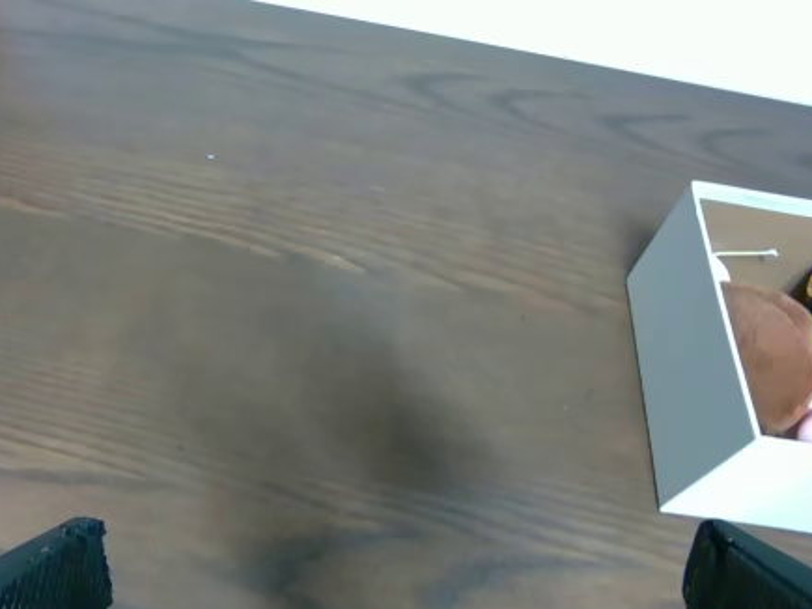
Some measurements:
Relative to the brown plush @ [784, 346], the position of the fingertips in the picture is lower.
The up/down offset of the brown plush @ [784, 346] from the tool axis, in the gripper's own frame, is 3.4 inches down.
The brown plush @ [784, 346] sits 13.7 inches from the camera.
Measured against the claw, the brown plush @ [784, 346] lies right.
